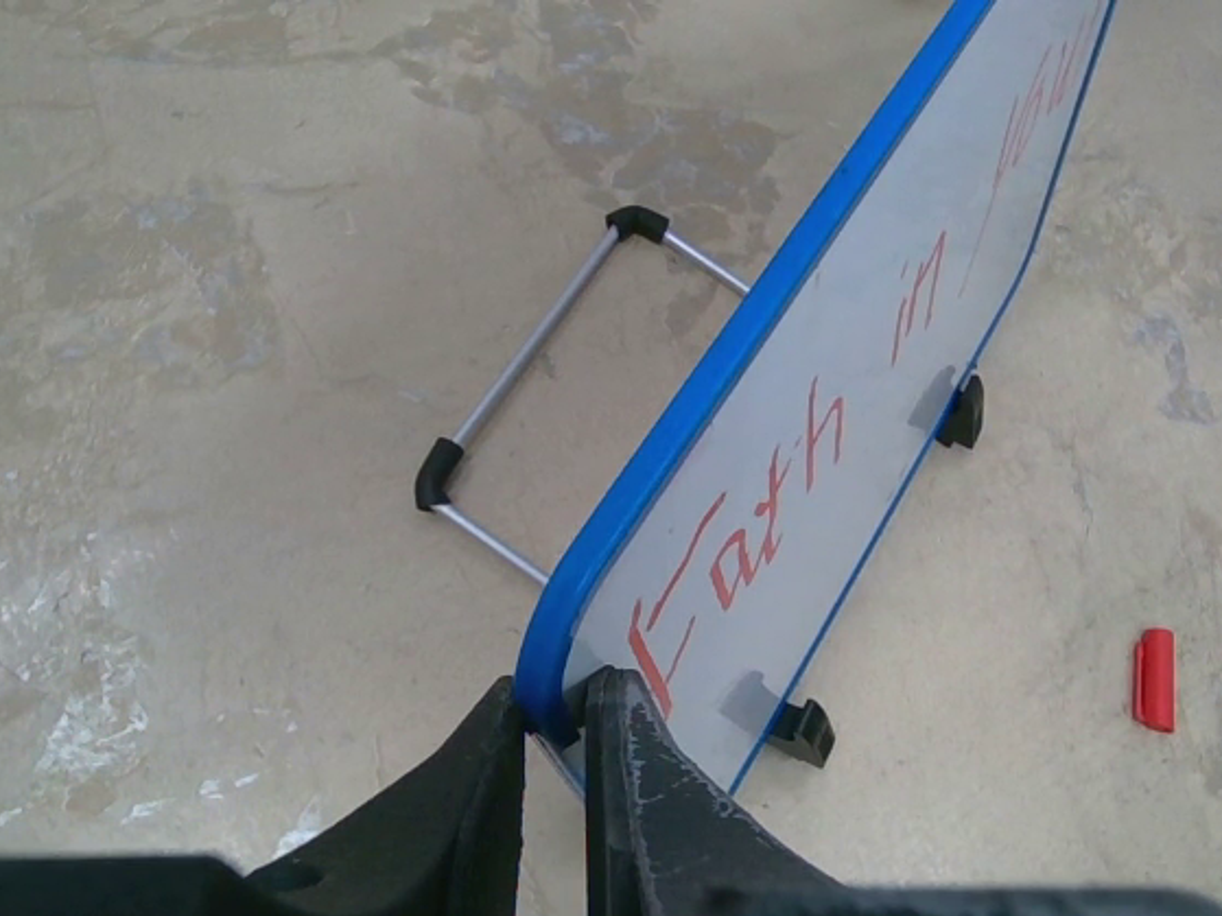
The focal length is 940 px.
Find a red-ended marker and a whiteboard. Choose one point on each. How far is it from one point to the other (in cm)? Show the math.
Red-ended marker: pixel (1157, 639), depth ≈ 38.5 cm
Whiteboard: pixel (707, 569), depth ≈ 17.0 cm
Gap across the image ≈ 20.9 cm
Depth gap = 38.5 − 17.0 = 21.5 cm
Distance = √(gap across the image² + depth gap²) = √(20.9² + 21.5²) = 30.0 cm
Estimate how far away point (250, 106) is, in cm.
35.2
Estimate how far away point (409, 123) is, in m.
0.367
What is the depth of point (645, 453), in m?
0.131
